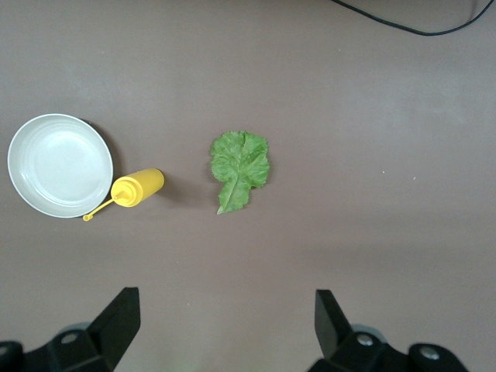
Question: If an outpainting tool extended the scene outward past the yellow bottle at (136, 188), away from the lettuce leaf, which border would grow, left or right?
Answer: Left

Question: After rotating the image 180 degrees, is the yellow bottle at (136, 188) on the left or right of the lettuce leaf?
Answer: Right

